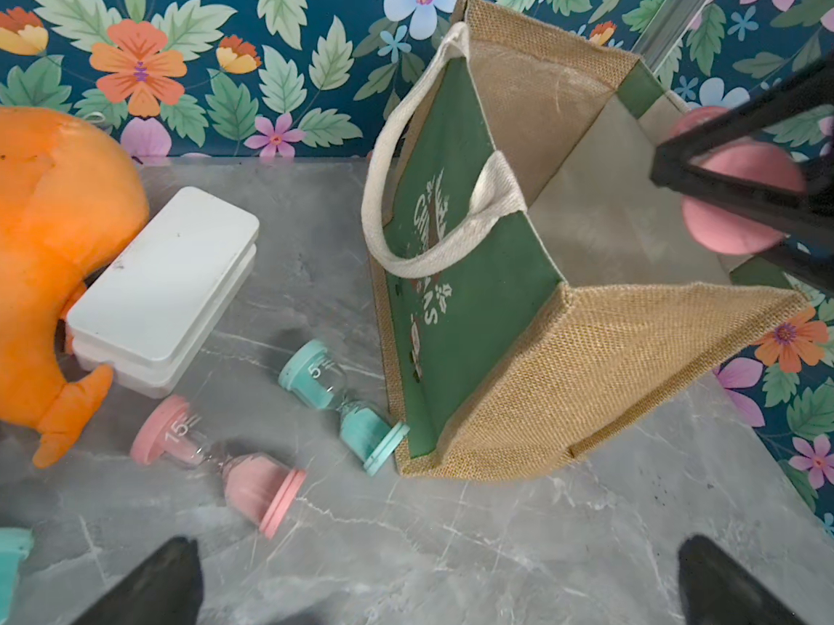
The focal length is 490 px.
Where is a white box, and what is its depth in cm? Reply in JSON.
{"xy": [143, 319], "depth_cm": 32.0}
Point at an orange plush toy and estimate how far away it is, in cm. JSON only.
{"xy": [31, 192], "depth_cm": 30.3}
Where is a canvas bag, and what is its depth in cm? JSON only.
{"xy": [550, 315], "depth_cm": 23.3}
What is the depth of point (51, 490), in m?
0.29
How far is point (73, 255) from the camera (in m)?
0.32
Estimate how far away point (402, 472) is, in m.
0.38
